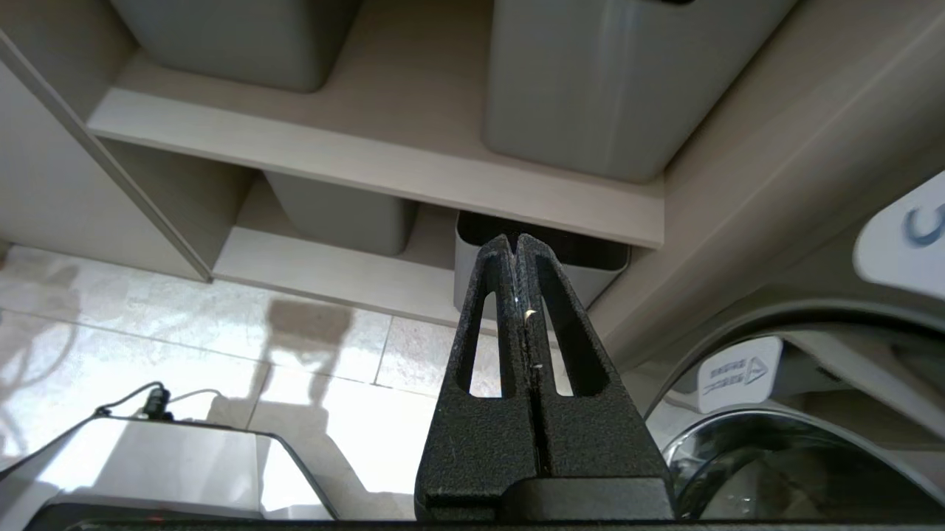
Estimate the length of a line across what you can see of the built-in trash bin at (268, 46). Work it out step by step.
True size ≈ 23.8 cm
Endpoints: (142, 46), (341, 46)
Size in pixels = 341 − 142 = 199 px
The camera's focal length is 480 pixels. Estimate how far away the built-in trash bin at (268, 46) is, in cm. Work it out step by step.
Distance from the camera = focal length × true size ÷ size in pixels = 480 × 23.8 ÷ 199 = 57.4 cm
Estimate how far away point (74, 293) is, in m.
0.923
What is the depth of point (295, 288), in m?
0.948
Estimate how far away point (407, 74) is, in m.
0.648
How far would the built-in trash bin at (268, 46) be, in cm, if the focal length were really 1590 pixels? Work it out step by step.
Distance from the camera = focal length × true size ÷ size in pixels = 1590 × 23.8 ÷ 199 = 190.2 cm
